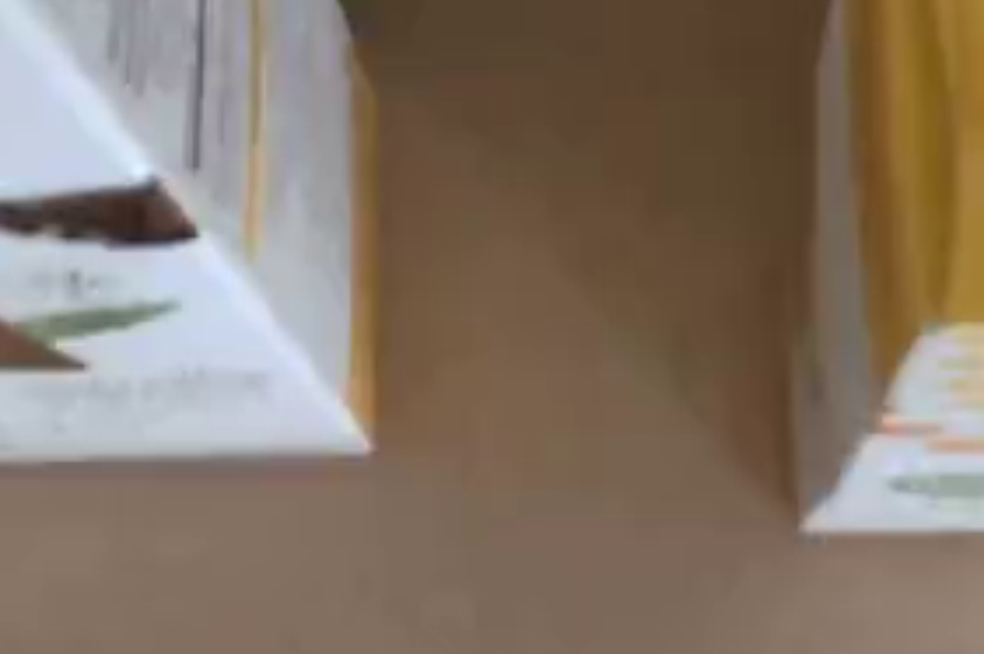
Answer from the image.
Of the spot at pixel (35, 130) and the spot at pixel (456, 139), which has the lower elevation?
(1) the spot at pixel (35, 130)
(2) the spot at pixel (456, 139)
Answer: 2
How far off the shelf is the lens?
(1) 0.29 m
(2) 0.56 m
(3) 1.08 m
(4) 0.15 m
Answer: 1
